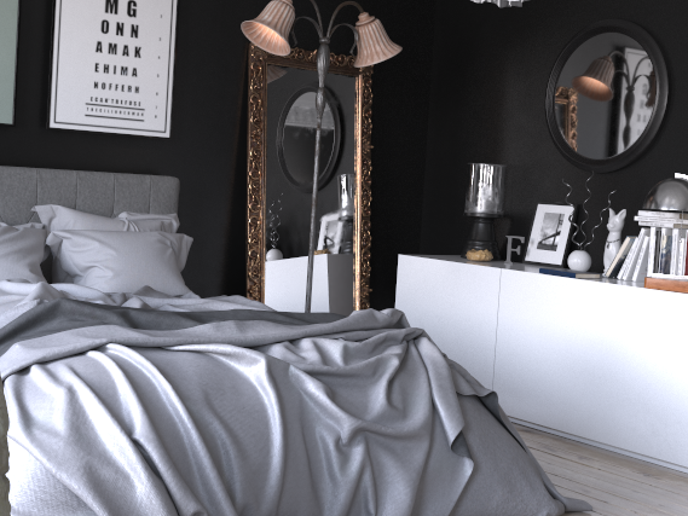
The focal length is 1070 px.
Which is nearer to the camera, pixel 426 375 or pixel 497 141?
pixel 426 375

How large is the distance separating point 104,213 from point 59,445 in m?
2.97

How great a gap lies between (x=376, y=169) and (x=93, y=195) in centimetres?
221

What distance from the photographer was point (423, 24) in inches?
301

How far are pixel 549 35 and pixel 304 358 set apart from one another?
3.58 meters

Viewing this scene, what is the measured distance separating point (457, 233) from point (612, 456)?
233 centimetres

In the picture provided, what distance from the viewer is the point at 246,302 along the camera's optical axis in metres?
5.40

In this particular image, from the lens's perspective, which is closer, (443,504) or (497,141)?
(443,504)

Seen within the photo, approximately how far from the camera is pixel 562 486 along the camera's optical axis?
16.2 feet

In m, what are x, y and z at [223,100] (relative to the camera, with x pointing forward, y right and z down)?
(6.70, -0.76, -0.99)

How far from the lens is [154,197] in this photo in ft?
20.6

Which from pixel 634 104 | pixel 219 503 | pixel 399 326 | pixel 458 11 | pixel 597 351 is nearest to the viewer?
pixel 219 503

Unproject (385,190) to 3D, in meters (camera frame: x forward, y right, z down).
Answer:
(7.57, 0.29, -0.48)

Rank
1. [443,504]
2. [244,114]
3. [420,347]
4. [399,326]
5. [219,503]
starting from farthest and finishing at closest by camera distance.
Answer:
[244,114], [399,326], [420,347], [443,504], [219,503]

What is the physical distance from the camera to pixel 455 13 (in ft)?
24.7

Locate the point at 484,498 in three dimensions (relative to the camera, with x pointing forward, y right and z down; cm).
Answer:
(419, 54, 93)

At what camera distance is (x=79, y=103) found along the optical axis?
19.9ft

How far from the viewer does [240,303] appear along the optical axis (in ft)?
17.7

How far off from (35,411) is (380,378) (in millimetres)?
1334

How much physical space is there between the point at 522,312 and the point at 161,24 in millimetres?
2714

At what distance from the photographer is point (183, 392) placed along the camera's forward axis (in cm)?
364

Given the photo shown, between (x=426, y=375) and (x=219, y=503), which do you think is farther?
(x=426, y=375)

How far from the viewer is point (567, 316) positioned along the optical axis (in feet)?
19.2
